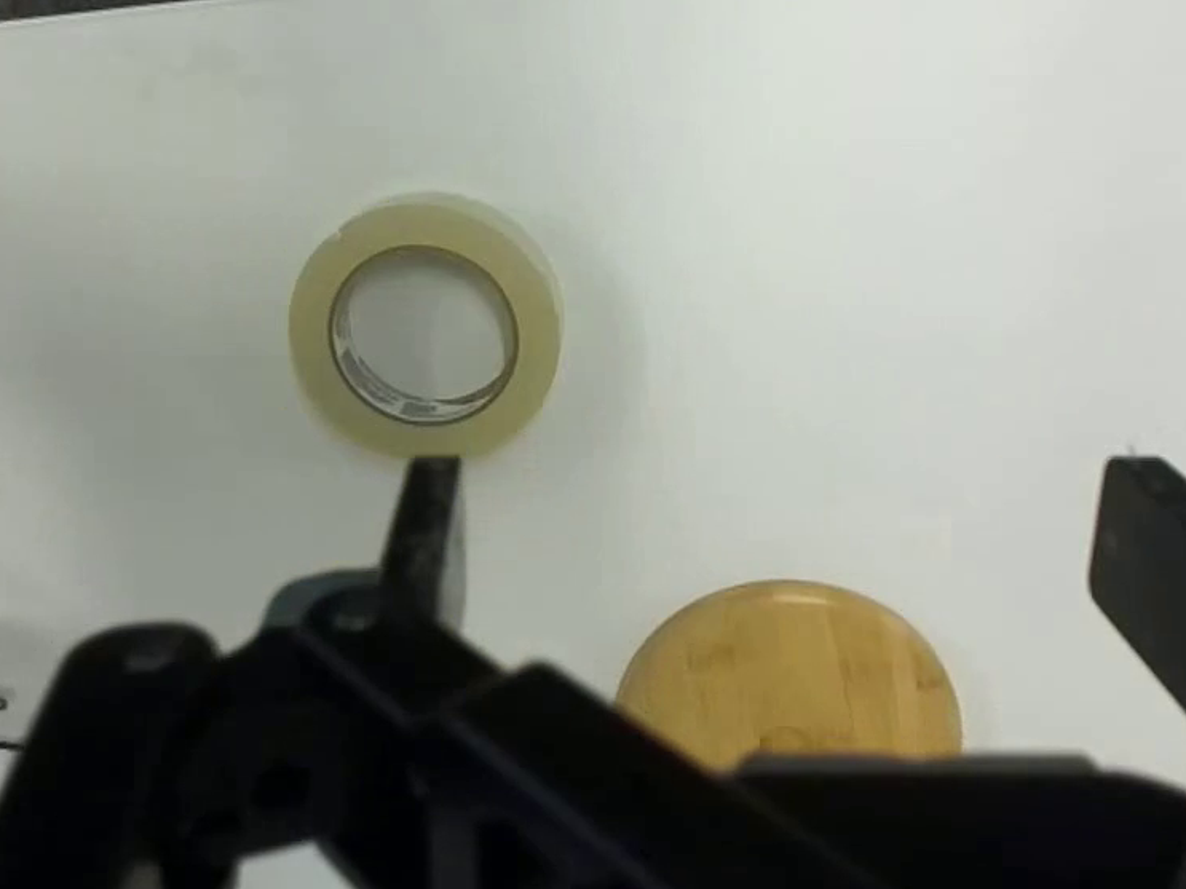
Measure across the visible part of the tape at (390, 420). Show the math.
Actual size ≈ 11.7 cm
Edges: (289, 329), (560, 323)
Apparent size = sqrt((560 - 289)^2 + (329 - 323)^2) = 271 px
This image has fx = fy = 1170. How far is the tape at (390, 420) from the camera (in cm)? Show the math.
Distance from the camera = focal length * actual size / apparent size = 1170 * 11.7 / 271 = 50.5 cm
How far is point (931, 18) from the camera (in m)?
0.455
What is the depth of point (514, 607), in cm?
56.6
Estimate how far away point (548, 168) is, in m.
0.490
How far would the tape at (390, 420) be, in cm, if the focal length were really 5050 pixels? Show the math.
Distance from the camera = focal length * actual size / apparent size = 5050 * 11.7 / 271 = 218.0 cm
